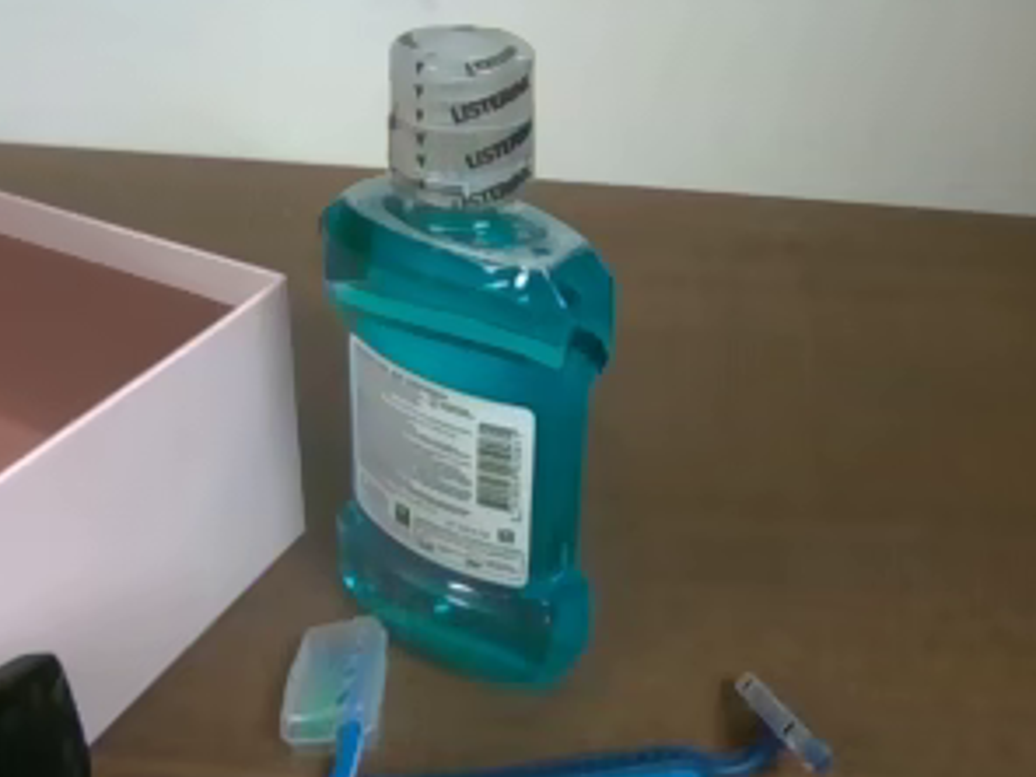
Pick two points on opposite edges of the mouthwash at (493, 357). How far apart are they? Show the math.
True size ≈ 6.8 cm
Opposite edges: (348, 357), (614, 357)
Apparent size = 614 - 348 = 266 px
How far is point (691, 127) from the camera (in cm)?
61.9
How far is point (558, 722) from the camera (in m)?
0.31
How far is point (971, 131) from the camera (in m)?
0.62
